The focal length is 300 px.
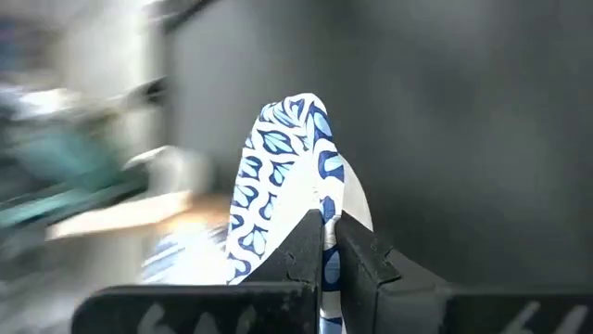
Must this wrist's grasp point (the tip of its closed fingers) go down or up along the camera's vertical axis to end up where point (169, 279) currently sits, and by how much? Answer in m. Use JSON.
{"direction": "down", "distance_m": 0.146}

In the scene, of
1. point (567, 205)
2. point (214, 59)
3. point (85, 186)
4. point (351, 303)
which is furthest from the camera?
point (214, 59)

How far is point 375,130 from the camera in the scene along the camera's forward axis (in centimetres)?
35.5

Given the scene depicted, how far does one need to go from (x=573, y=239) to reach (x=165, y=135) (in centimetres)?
59.4

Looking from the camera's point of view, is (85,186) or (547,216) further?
(85,186)

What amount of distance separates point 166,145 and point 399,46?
435 millimetres

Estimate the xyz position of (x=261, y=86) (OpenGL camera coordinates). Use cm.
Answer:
(-5.7, 12.7, -45.7)

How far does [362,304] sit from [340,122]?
1.078ft

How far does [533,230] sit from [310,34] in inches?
13.79

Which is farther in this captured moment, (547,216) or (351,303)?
(547,216)

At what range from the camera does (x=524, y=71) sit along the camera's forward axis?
285 millimetres

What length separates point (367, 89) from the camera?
1.203ft

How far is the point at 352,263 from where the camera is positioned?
0.241 ft

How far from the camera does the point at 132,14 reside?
0.68 m

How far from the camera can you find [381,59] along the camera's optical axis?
36.2 centimetres

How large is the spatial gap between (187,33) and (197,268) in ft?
1.44

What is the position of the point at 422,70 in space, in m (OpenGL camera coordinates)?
(0.138, 0.111, -0.336)

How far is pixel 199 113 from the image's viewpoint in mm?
524

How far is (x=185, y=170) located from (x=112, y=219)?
220 mm

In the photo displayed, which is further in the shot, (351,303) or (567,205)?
(567,205)

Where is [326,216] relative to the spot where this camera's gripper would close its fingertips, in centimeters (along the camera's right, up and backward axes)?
(-0.1, 0.4, 1.2)

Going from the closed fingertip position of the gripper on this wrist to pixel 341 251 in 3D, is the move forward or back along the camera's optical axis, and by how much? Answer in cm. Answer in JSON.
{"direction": "back", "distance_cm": 2.7}

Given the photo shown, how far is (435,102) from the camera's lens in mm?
325

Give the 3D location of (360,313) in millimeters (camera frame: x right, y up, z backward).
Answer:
(14, -32, -68)

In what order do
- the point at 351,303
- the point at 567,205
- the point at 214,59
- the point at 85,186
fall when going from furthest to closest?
the point at 214,59
the point at 85,186
the point at 567,205
the point at 351,303

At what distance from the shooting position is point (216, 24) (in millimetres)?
537

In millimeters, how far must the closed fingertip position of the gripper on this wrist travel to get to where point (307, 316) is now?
74
